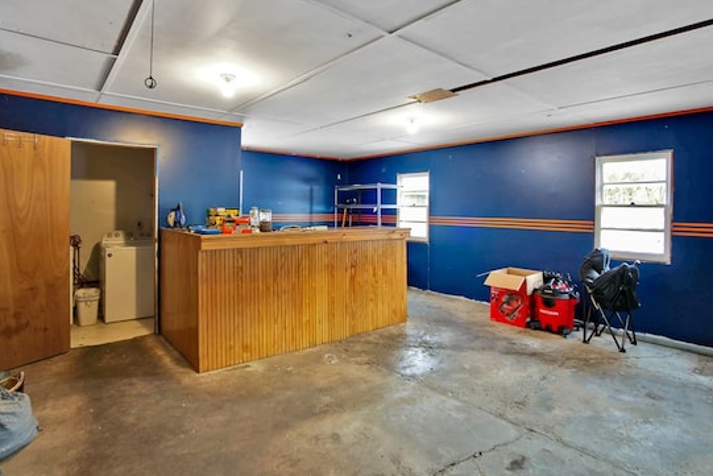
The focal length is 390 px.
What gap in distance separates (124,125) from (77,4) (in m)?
2.27

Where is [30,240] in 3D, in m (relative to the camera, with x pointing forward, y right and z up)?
(3.29, -2.88, -0.02)

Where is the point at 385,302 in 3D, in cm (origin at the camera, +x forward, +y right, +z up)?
(470, 34, -77)

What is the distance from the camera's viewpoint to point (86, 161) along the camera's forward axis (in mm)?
4926

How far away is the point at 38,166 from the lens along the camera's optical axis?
3324 millimetres

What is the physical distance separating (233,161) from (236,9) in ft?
9.39

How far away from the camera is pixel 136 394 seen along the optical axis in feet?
9.44

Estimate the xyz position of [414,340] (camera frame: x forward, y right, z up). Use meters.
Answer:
(4.27, 0.62, -1.11)

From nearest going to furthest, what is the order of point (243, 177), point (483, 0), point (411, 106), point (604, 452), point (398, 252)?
point (483, 0), point (604, 452), point (411, 106), point (398, 252), point (243, 177)

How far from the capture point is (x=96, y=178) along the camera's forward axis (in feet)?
16.4

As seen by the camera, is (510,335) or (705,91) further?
(510,335)

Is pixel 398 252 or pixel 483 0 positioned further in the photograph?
pixel 398 252

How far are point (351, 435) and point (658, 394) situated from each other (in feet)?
8.19

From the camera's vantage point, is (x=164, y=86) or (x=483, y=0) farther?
(x=164, y=86)

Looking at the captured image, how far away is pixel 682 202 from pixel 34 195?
644 centimetres

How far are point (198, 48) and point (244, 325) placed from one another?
7.57ft

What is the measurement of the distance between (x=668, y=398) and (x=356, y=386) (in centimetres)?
240

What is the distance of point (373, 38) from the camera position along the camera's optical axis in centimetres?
239

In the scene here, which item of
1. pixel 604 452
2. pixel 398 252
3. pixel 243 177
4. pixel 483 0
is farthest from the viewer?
pixel 243 177

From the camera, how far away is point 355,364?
356cm

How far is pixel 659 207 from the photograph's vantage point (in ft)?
14.7

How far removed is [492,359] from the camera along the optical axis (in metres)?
3.82

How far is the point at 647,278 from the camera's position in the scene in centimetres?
455
